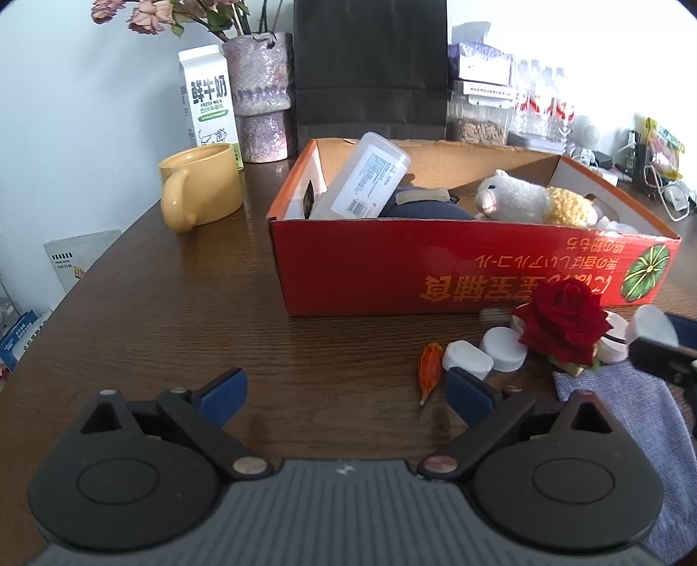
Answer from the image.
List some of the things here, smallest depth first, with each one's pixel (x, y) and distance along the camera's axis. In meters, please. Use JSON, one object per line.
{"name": "red rose", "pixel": [564, 320], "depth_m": 0.142}
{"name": "white bottle cap", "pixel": [609, 351], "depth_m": 0.153}
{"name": "orange chili pepper", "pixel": [430, 365], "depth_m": 0.164}
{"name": "white bottle cap", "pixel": [462, 354], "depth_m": 0.167}
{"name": "white bottle cap", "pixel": [501, 343], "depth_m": 0.172}
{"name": "red cardboard box", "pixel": [376, 266], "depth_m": 0.184}
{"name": "white plastic bottle", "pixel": [373, 171], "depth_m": 0.215}
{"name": "plush toy", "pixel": [502, 197], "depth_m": 0.253}
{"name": "yellow mug", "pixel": [201, 185], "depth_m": 0.315}
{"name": "milk carton", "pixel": [206, 98], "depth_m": 0.414}
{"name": "gray vase", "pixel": [261, 68], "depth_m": 0.425}
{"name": "black paper bag", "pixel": [380, 66], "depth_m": 0.437}
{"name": "white plastic bottle", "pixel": [521, 77], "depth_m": 0.475}
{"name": "white plastic bottle", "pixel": [564, 108], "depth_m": 0.486}
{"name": "white plastic bottle", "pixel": [540, 113], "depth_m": 0.503}

